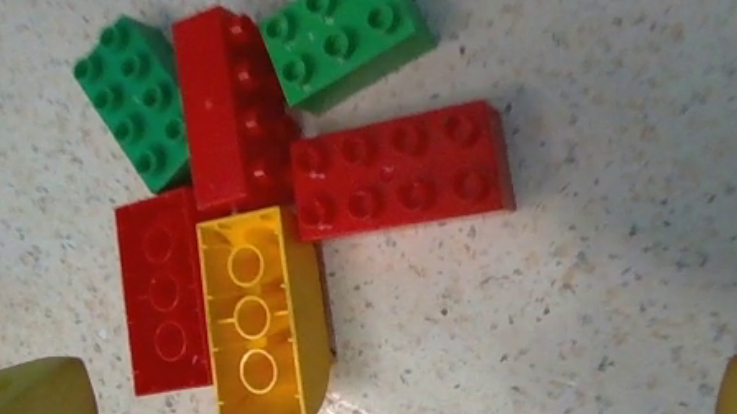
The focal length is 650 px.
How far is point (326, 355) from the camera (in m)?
0.20
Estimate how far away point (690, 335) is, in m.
0.17
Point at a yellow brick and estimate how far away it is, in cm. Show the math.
Pixel: (265, 309)
Edge pixels: (207, 324), (325, 310)
Size in the image = √((325 − 207)² + (324 − 310)²) = 119 px
True size ≈ 3.6 cm
Depth = focal length × true size ÷ size in the image = 650 × 3.6 ÷ 119 = 19.7 cm
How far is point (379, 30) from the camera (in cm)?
19.0
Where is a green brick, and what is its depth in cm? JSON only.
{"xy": [356, 28], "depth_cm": 19.7}
